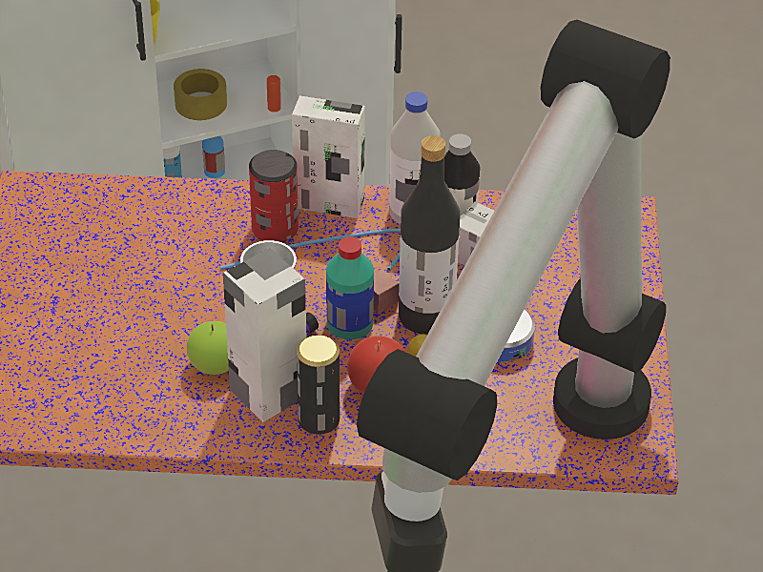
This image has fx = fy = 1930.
What is the distance between the camera and the box at (329, 155)? Report lengths in feet. Number only. 8.8
how far behind the block at (384, 291), depth-wise, is the spot at pixel (290, 90)? Report lengths in feet. Number only. 4.2
How far back from the lens is the bottle at (427, 242)? Report lengths in feet. Number only. 8.1
